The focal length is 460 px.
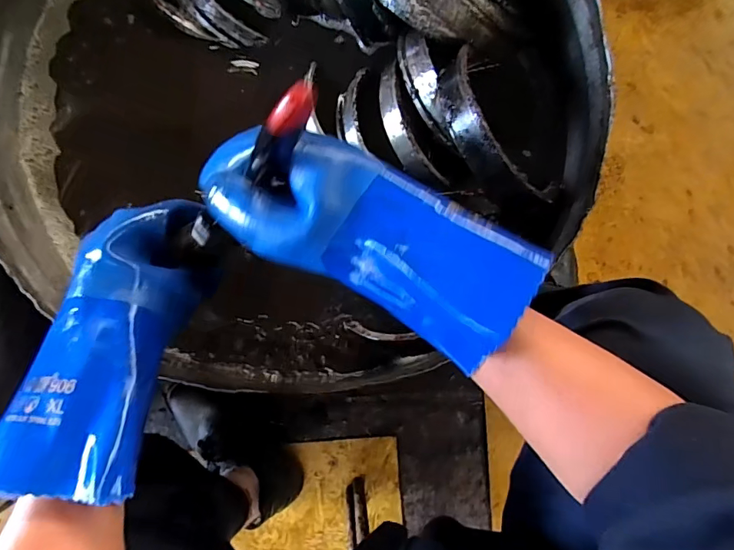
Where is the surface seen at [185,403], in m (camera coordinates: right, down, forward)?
(-0.290, 0.208, 0.763)

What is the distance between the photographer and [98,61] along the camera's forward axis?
1.682 ft

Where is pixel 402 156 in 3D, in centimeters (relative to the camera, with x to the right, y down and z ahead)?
(3.9, -12.7, 49.0)

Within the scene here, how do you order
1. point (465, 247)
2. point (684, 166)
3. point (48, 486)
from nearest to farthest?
point (465, 247)
point (48, 486)
point (684, 166)

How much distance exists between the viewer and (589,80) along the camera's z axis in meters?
0.430

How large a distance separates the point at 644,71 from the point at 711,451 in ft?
2.696

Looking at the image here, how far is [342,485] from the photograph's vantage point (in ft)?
2.640

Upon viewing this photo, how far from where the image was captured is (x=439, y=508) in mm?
805

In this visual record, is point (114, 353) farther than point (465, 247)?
Yes

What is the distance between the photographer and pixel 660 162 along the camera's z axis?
2.572 ft

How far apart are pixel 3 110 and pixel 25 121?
0.070 ft

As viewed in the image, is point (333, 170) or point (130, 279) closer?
point (333, 170)

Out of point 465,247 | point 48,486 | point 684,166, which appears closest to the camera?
point 465,247

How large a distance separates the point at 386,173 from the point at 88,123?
1.326 feet

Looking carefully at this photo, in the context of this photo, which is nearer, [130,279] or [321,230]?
[321,230]

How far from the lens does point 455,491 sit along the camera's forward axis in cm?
80.7

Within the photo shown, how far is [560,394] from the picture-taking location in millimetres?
248

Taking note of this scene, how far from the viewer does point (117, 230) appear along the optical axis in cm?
34.0

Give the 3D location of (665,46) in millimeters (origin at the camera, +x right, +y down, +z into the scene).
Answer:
(537, -411, 791)

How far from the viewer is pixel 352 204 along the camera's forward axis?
27.8 cm

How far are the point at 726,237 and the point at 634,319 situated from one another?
694 millimetres

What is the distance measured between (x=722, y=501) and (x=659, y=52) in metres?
0.866

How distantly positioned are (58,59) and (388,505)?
78.6 centimetres
